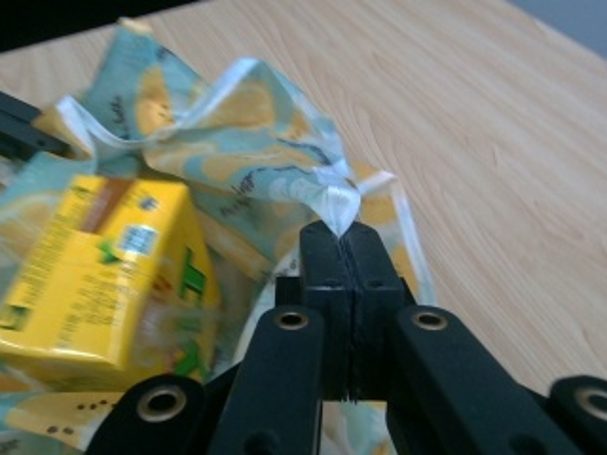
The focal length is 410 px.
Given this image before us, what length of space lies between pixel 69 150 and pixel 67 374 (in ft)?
0.40

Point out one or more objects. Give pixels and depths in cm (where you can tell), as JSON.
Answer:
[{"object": "carton", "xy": [101, 275], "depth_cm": 12.1}, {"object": "bag", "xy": [211, 133]}]

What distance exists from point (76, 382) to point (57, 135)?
0.426 ft

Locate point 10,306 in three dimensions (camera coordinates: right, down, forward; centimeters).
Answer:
(-8.2, 2.2, 11.3)

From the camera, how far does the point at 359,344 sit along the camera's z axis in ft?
0.27

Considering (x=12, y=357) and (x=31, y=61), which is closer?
(x=12, y=357)

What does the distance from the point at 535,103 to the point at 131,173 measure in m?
0.32

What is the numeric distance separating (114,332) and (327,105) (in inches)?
10.30

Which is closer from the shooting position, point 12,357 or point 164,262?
point 12,357

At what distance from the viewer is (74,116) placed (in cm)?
17.9

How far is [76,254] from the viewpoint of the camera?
4.90 inches

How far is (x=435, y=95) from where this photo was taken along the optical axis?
34.0 centimetres

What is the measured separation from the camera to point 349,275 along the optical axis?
8.7 cm

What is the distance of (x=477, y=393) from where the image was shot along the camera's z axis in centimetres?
5.4

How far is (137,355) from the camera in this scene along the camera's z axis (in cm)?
10.0

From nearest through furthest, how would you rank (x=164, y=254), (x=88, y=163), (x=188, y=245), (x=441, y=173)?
(x=164, y=254) < (x=188, y=245) < (x=88, y=163) < (x=441, y=173)

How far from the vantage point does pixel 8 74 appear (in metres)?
0.34

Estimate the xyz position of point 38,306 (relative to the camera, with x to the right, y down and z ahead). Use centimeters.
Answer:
(-7.4, 2.2, 11.4)
